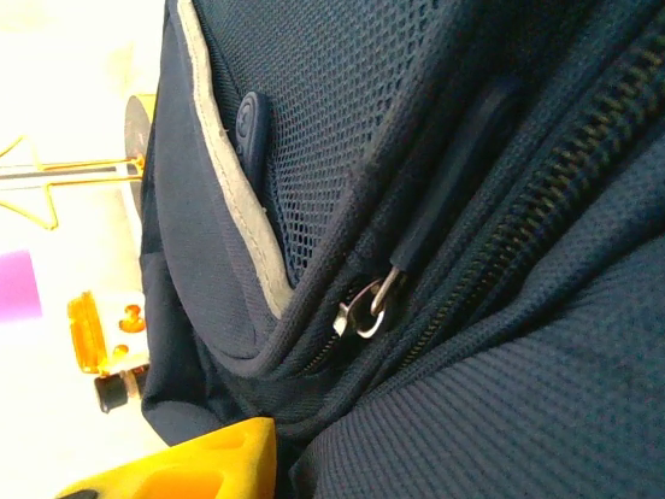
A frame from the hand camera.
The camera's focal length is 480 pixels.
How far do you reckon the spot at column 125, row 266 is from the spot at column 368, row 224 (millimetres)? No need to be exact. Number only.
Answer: 744
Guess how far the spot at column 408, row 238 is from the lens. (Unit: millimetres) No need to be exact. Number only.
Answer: 87
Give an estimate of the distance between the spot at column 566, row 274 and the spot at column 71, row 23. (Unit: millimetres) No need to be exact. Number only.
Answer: 555
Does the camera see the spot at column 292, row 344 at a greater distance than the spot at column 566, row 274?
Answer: Yes
